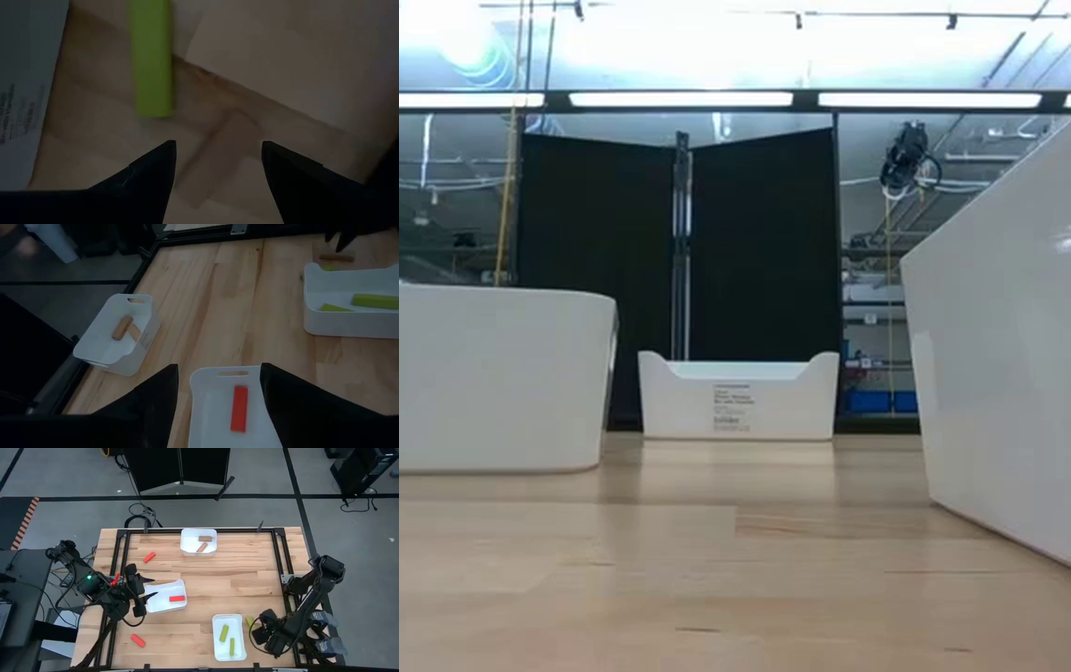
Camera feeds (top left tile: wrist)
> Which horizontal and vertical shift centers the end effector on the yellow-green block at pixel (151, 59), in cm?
Shift it 4.2 centimeters to the left and 4.3 centimeters up.
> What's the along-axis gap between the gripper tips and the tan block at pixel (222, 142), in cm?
Close to 4.1 centimeters.
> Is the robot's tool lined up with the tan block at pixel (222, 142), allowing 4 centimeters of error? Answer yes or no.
yes
